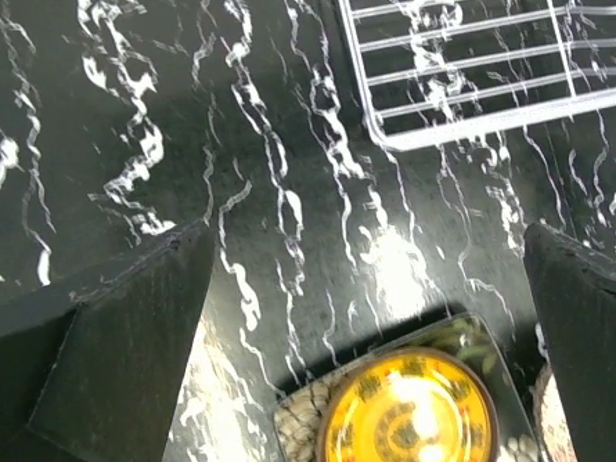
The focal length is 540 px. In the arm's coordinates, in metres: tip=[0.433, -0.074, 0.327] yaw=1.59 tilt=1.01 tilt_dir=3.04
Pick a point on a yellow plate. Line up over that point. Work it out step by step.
Yellow plate: pixel (406, 425)
Going straight down, the gripper lands at: (299, 226)
Gap right in the picture: about 0.091 m
Gap up in the picture: about -0.161 m
Picture right, in the arm's axes = (cos(yaw), sin(yaw)) = (cos(1.59), sin(1.59)) = (-0.019, 1.000)
Picture up, in the arm's axes = (-sin(yaw), cos(yaw)) = (-1.000, -0.019)
Move = gap right * picture right + gap up * picture up = 0.091 * (-0.019, 1.000) + (-0.161) * (-1.000, -0.019) = (0.159, 0.094) m
Target = tip + move = (0.433, -0.074) + (0.159, 0.094) = (0.592, 0.020) m
Length of the move = sqrt(0.159^2 + 0.094^2) = 0.185 m
Lined up to begin with (within 0.02 m)? 0.185 >= 0.02, so no
